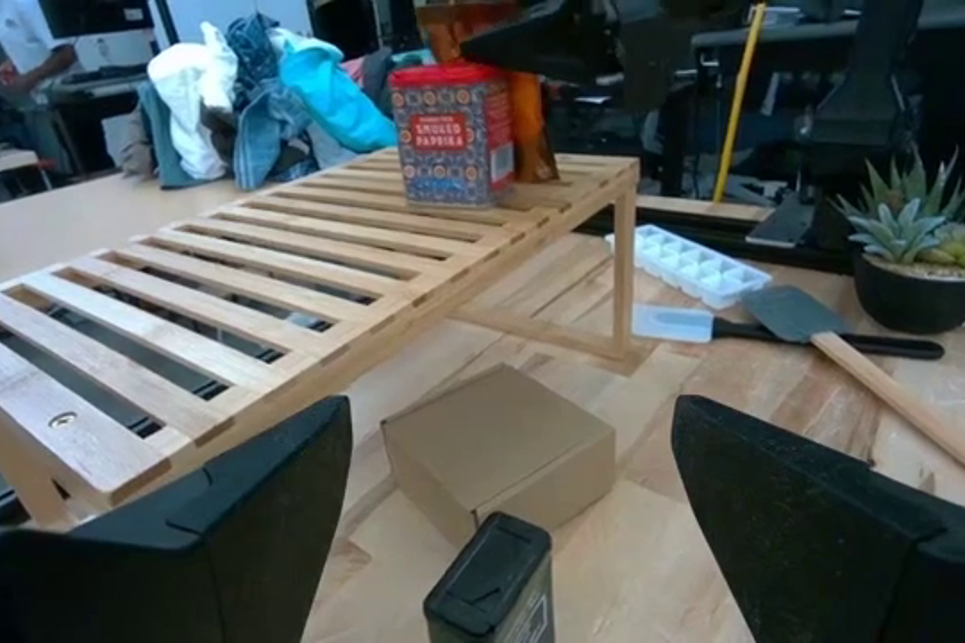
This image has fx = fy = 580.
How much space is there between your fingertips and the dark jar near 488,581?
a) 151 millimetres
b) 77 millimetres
a
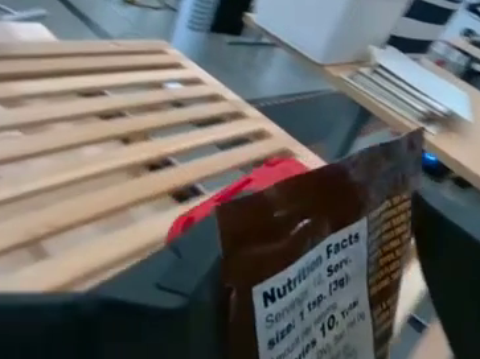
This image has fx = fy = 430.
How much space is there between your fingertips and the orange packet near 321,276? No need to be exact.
17 millimetres
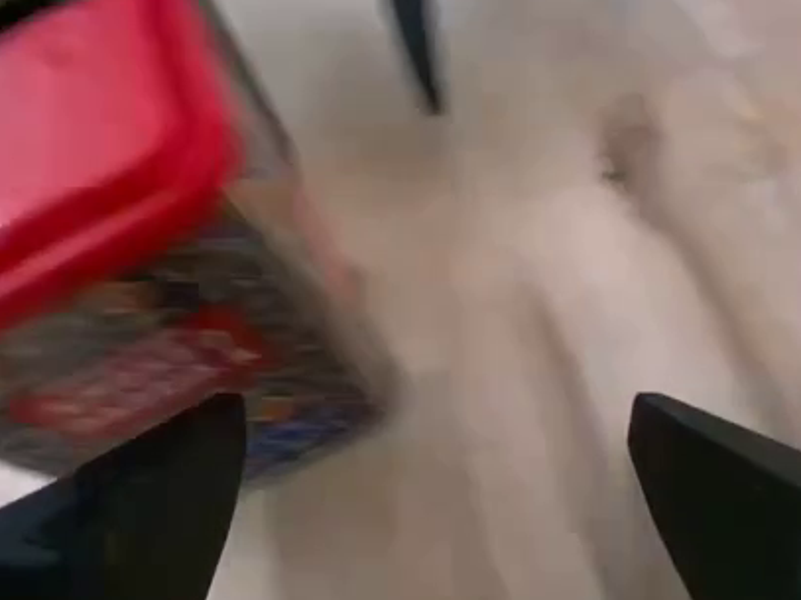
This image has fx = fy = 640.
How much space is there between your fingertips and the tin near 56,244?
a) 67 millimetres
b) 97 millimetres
a
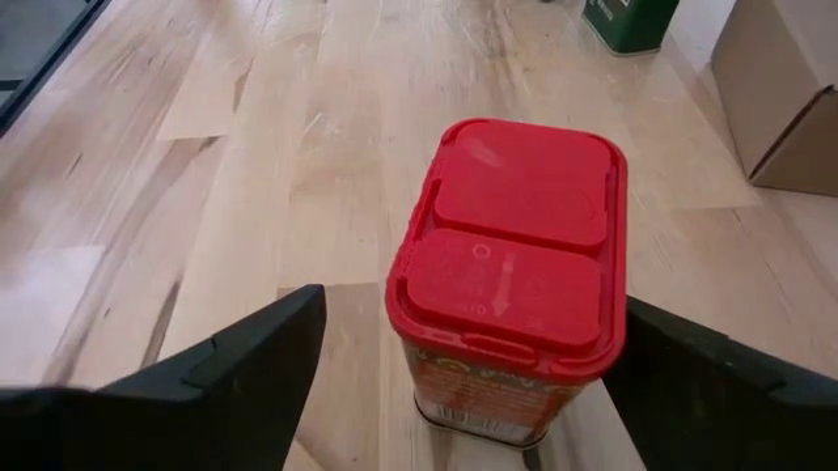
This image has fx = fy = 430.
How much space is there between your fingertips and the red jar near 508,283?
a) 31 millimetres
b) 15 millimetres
a
